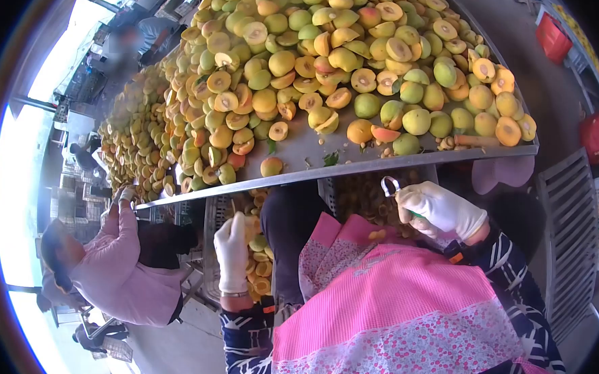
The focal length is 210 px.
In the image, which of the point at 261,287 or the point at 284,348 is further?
the point at 261,287

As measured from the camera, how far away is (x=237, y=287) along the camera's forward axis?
0.352 meters

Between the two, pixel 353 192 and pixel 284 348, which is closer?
pixel 284 348

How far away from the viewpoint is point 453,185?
2.119 ft

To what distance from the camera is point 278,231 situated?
0.465 metres

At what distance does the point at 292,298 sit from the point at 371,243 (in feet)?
0.760

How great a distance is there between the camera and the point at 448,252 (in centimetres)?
28.1

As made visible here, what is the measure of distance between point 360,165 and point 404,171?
0.346 meters

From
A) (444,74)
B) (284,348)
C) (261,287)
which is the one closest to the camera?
(284,348)

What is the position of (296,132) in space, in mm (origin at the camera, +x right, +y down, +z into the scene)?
(-8, -146, 547)

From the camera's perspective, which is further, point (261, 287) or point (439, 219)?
point (261, 287)

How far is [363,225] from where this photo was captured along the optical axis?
50.2 cm

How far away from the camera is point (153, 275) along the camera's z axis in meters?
0.671

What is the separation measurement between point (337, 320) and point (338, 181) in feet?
2.011

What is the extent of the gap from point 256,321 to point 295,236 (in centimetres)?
20.4

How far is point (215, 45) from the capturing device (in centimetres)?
42.9

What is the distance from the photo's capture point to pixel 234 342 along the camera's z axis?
1.008ft

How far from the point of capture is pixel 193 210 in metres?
1.010

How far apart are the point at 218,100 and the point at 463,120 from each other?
583mm

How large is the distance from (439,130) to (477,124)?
0.101 m

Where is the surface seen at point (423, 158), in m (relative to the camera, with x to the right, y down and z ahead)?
(0.237, -0.057, 0.346)

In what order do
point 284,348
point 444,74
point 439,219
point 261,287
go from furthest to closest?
point 261,287, point 444,74, point 439,219, point 284,348

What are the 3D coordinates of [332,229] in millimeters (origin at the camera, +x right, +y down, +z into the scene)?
(76, 97, 470)
